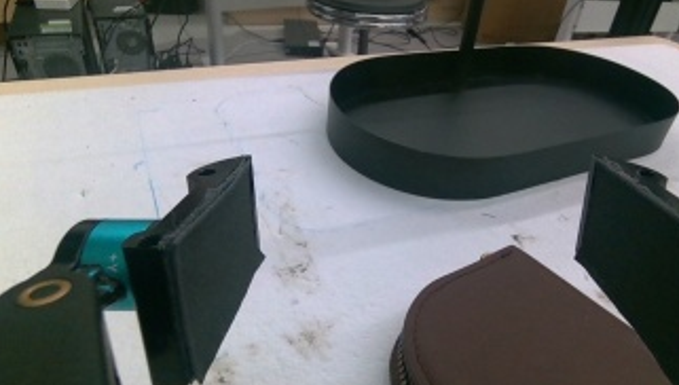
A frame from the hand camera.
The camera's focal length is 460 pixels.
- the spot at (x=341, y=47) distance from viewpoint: 212.5 centimeters
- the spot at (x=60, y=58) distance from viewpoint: 128.6 centimeters
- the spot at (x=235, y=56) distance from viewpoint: 208.3 centimeters
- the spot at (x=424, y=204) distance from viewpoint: 26.4 centimeters
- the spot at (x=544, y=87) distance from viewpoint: 42.1 centimeters
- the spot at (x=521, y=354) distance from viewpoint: 15.0 centimeters
